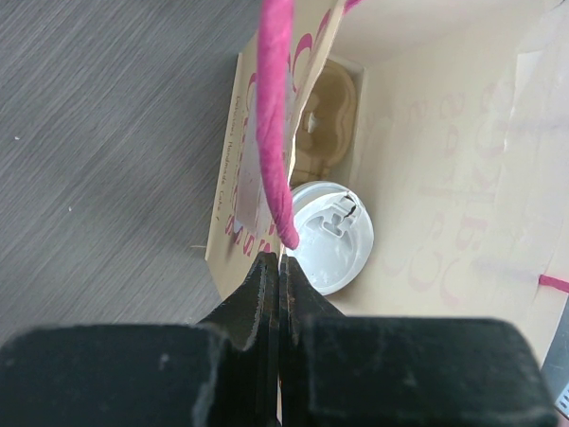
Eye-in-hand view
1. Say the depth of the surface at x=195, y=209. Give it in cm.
37.0
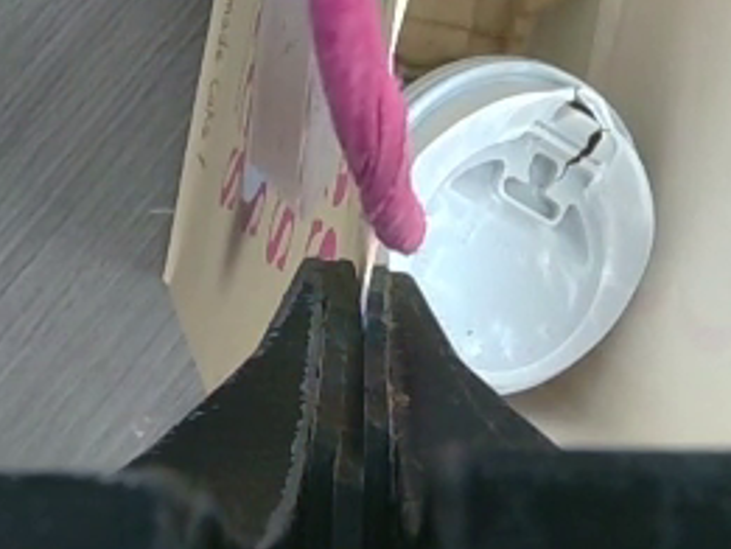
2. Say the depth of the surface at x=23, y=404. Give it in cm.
38.7
